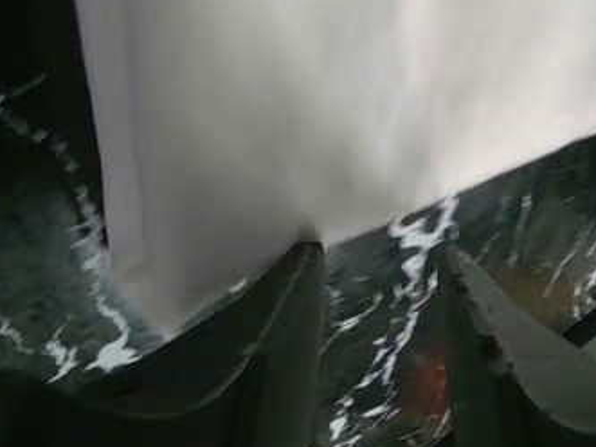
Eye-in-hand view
Estimate the depth separation of the point at (510,29) relative to the point at (45,390).
124 millimeters
Estimate the depth separation of the point at (388,119) relative to the point at (461,408).
38 millimeters
Estimate the depth separation of the point at (413,332) relative to the point at (472,415).
145 millimeters
How far is the point at (81,96) from where the picture was taken?
117 millimeters
